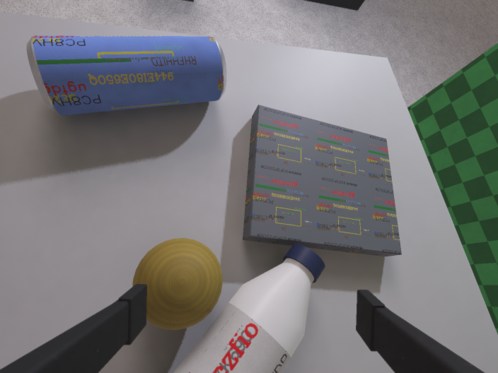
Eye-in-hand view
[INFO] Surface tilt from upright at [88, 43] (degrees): 79 degrees
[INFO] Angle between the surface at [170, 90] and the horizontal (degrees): 71 degrees
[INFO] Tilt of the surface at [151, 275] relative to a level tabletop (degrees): 37 degrees
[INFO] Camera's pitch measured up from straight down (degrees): 26 degrees
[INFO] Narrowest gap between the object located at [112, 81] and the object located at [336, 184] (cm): 3.4cm
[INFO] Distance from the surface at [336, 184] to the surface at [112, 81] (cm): 20.2cm
